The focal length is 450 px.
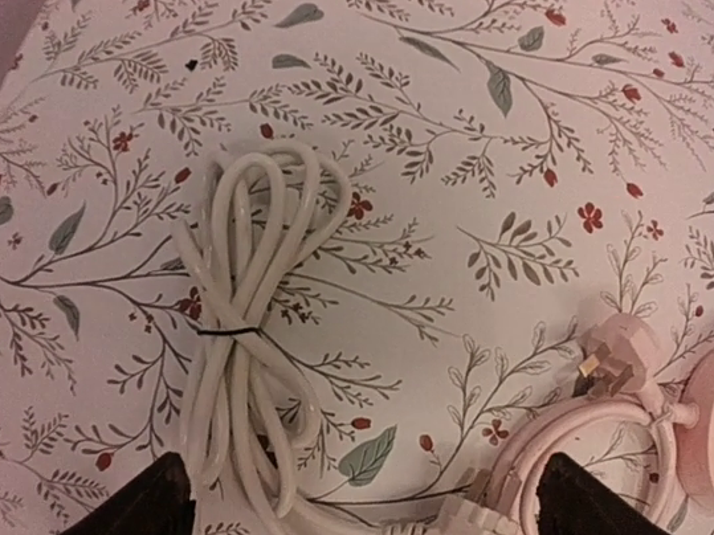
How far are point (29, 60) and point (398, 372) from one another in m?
0.323

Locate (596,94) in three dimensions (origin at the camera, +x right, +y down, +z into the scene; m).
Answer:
(0.152, -0.108, 0.243)

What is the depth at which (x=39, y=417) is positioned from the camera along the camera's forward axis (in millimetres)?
188

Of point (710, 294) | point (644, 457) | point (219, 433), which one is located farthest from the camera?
point (710, 294)

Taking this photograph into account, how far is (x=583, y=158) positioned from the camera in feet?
0.759

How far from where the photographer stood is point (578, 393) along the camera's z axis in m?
0.200

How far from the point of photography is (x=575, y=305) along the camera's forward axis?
0.691 ft

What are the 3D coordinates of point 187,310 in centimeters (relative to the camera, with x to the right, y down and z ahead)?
(-8.1, 2.1, 20.5)

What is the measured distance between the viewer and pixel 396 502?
0.611 feet

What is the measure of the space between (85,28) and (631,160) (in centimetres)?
37.3

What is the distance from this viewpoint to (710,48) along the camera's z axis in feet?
0.869

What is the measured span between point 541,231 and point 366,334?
10.4 centimetres

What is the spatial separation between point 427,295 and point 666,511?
186 mm

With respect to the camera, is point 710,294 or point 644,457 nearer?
point 644,457

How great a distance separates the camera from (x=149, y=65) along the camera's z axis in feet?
0.786

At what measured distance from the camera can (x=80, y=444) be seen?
0.611 feet

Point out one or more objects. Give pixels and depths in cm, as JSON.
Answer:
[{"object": "white plug", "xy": [473, 523], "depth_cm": 15.5}]

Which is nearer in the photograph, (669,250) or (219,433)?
(219,433)
